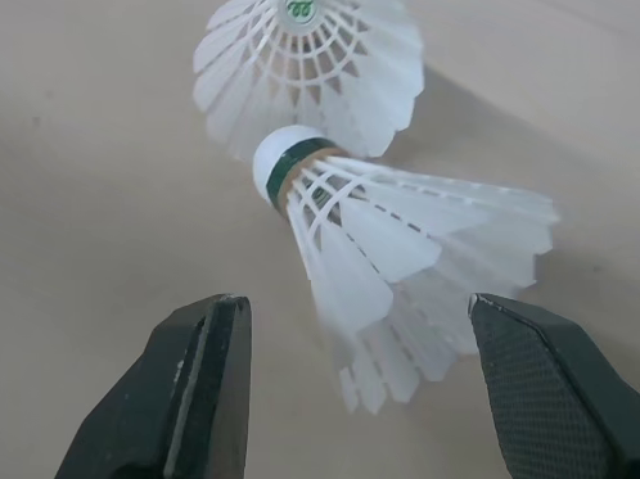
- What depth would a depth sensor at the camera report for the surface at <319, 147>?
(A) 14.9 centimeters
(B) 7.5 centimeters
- (A) 14.9 centimeters
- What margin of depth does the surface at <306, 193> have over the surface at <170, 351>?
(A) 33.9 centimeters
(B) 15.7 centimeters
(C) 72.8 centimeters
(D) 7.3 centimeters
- (D) 7.3 centimeters
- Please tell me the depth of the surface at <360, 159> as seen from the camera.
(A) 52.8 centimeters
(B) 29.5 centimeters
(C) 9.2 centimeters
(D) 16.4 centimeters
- (D) 16.4 centimeters
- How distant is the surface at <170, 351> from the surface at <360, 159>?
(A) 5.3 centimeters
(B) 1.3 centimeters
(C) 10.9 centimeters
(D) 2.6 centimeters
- (C) 10.9 centimeters
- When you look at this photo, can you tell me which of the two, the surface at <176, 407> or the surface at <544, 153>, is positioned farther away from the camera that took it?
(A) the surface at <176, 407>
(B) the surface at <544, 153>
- (B) the surface at <544, 153>
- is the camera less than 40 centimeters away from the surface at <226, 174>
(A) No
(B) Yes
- (B) Yes
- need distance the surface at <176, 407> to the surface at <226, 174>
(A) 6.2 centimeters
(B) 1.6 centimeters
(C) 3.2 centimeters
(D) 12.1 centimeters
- (D) 12.1 centimeters
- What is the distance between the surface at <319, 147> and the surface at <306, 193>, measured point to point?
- 1.6 centimeters
